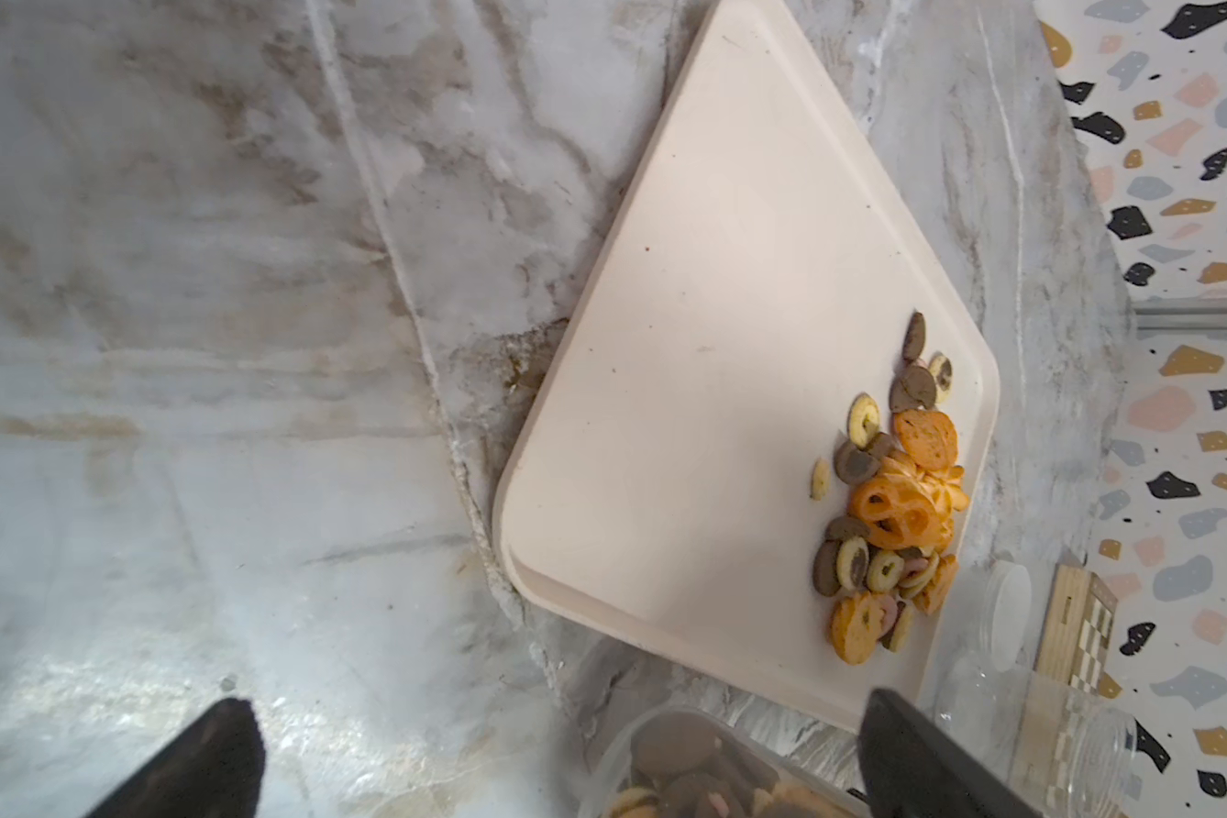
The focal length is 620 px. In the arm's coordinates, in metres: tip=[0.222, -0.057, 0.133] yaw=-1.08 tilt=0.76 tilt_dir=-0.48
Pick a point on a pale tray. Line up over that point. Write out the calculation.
Pale tray: pixel (765, 271)
Where the gripper would land: (321, 529)
Gap right in the image ≈ 0.211 m
Gap up in the image ≈ 0.083 m
Image right, in the arm's axes = (cos(yaw), sin(yaw)) = (cos(-1.08), sin(-1.08)) = (0.471, -0.882)
Image up, in the arm's axes = (-sin(yaw), cos(yaw)) = (0.882, 0.471)
Move = gap right × image right + gap up × image up = 0.211 × (0.471, -0.882) + 0.083 × (0.882, 0.471) = (0.173, -0.147) m
Goal = tip + move = (0.222, -0.057) + (0.173, -0.147) = (0.395, -0.204) m
Length of the move = √(0.173² + (-0.147)²) = 0.227 m
Lined up to begin with (within 0.02 m)? 0.227 ≥ 0.02, so no
